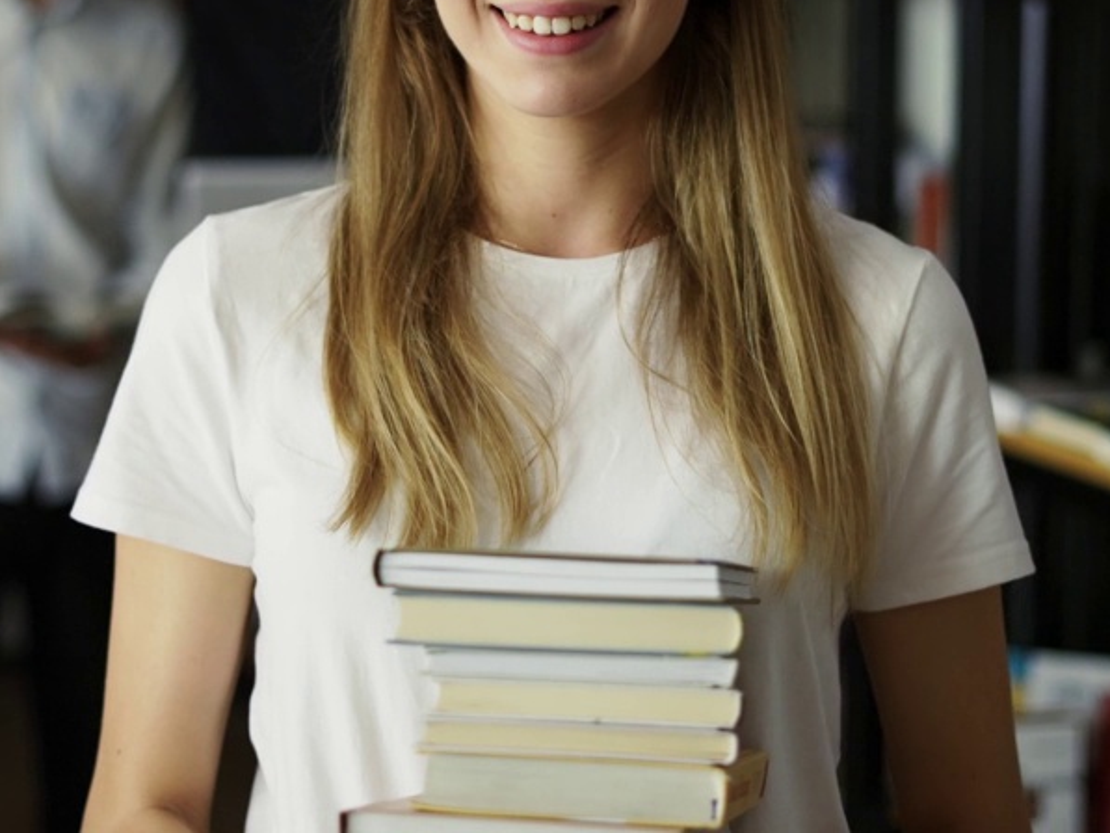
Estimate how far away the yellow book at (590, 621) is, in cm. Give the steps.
Opposite edges: (395, 619), (745, 632)
True span ≈ 18.2 cm
Span in the image = √((745 - 395)² + (632 - 619)²) = 350 px
Focal length ≈ 2490 px
Depth = focal length × true span / span in the image = 2490 × 18.2 / 350 = 129.5 cm
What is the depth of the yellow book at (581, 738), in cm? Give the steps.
Opposite edges: (421, 734), (741, 748)
True span ≈ 16.7 cm
Span in the image = √((741 - 421)² + (748 - 734)²) = 320 px
Depth = focal length × true span / span in the image = 2490 × 16.7 / 320 = 129.9 cm
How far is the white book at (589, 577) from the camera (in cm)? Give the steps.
Opposite edges: (373, 570), (756, 584)
True span ≈ 19.9 cm
Span in the image = √((756 - 373)² + (584 - 570)²) = 383 px
Depth = focal length × true span / span in the image = 2490 × 19.9 / 383 = 129.4 cm
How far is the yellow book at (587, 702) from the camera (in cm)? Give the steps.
Opposite edges: (432, 698), (741, 709)
True span ≈ 16.0 cm
Span in the image = √((741 - 432)² + (709 - 698)²) = 309 px
Depth = focal length × true span / span in the image = 2490 × 16.0 / 309 = 128.9 cm
